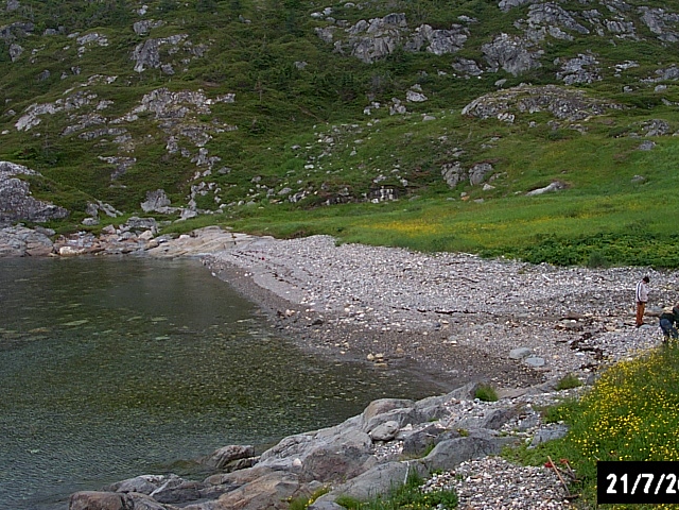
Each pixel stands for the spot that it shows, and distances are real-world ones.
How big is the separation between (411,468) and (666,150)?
64085 mm

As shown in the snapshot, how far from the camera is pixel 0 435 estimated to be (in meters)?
20.3

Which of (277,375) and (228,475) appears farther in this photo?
(277,375)

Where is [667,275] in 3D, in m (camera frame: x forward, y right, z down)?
(32.73, 17.10, 1.08)

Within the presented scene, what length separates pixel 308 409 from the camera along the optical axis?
21793 mm

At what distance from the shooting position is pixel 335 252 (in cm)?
5232

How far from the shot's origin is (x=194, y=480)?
55.2ft

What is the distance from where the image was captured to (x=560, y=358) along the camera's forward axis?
76.2 feet

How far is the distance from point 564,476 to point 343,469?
504cm

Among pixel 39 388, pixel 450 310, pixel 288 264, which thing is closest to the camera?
pixel 39 388

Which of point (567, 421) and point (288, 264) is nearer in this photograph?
point (567, 421)

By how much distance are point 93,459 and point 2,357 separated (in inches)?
542

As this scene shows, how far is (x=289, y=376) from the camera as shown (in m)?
25.3

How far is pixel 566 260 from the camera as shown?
1456 inches

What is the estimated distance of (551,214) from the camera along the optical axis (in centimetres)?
5158

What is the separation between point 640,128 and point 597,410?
76599 millimetres

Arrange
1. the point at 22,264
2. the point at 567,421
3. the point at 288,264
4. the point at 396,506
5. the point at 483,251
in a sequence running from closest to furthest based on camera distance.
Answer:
1. the point at 396,506
2. the point at 567,421
3. the point at 483,251
4. the point at 288,264
5. the point at 22,264

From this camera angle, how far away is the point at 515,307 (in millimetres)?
30338

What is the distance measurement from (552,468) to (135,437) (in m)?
13.8

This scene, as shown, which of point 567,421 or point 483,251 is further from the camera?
point 483,251

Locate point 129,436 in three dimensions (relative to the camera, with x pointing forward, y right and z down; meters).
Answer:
(20.24, -6.69, 5.77)

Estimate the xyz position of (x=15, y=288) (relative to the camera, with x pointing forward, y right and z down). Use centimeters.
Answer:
(5029, -2565, 265)

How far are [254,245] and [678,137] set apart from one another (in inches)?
1888
